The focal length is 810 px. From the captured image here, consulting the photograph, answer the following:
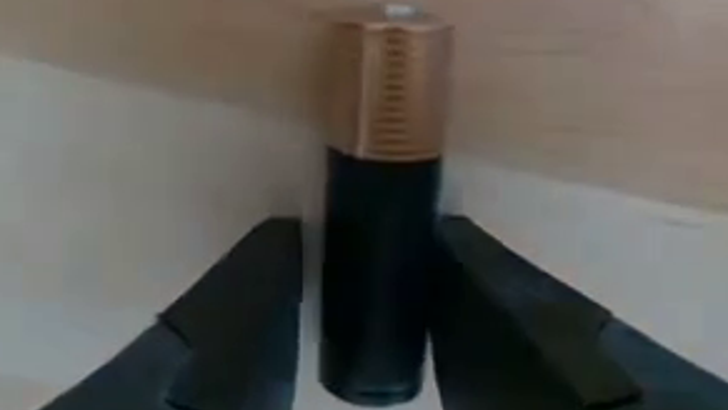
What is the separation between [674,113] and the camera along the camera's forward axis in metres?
0.101

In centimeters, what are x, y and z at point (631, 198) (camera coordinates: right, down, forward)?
(3.2, -0.1, 10.4)

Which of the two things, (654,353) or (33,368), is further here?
(33,368)

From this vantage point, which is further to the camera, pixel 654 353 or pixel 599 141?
pixel 599 141

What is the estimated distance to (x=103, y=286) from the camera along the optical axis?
95 mm

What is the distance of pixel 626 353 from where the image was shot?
0.236 feet

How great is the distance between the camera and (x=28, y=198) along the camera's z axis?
0.090 metres

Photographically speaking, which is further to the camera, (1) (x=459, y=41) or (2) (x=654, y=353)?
(1) (x=459, y=41)

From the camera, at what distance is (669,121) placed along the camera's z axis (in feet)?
0.332

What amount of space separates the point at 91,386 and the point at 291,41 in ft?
0.143

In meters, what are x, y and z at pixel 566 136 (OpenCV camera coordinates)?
(0.024, -0.008, 0.099)

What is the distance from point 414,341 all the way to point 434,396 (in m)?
0.013

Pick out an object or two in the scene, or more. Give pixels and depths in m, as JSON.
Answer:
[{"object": "copper-topped battery", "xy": [381, 203], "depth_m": 0.091}]

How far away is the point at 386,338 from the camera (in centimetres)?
9.7

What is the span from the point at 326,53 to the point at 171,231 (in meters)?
0.027

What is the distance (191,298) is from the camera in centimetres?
8.0

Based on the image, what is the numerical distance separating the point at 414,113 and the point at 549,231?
2.6cm

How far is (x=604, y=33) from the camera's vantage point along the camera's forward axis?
9.6cm
